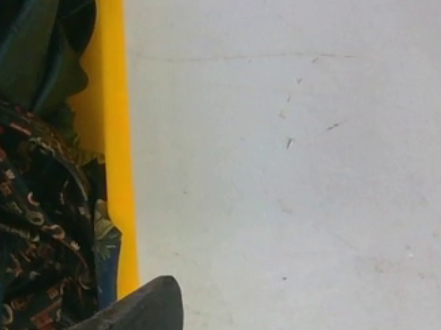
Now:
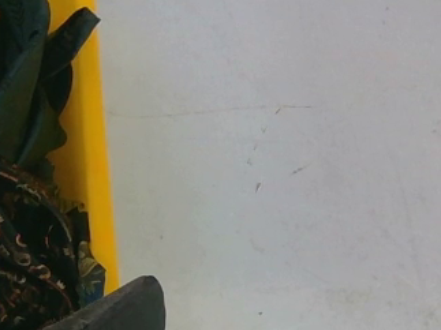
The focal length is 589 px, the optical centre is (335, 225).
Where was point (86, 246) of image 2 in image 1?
[103, 205]
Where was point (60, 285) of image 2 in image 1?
[75, 246]
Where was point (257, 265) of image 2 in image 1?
[284, 227]
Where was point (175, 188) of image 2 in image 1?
[201, 141]
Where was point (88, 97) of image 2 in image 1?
[109, 41]
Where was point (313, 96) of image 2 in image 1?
[354, 44]
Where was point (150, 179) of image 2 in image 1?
[176, 129]
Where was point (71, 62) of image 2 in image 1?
out of view
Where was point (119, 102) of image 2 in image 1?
[145, 43]
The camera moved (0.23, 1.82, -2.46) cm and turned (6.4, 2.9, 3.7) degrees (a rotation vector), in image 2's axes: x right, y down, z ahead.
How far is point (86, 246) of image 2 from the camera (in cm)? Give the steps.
Same point in image 1: (103, 205)
Lens distortion: small
With the camera's turn undone = (103, 205) rotated by (-6.4, -2.9, -3.7) degrees = (68, 288)
Parallax in y = 288 - 246 = 42 px
Pixels from centre = 288 - 225 = 63 px
Depth = (focal length × move down - pixels from centre × move ahead) / parallax = (589 × 1.82 - 63 × (-2.46)) / 42 = (1071.98 - (-154.98)) / 42 = 1226.96 / 42 = 29.2 cm
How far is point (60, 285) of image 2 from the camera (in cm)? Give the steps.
Same point in image 1: (75, 246)
Lens distortion: small
With the camera's turn undone = (75, 246) rotated by (-6.4, -2.9, -3.7) degrees = (39, 332)
Parallax in y = 332 - 285 = 47 px
Pixels from centre = 332 - 225 = 107 px
Depth = (focal length × move down - pixels from centre × move ahead) / parallax = (589 × 1.82 - 107 × (-2.46)) / 47 = (1071.98 - (-263.22)) / 47 = 1335.2 / 47 = 28.4 cm
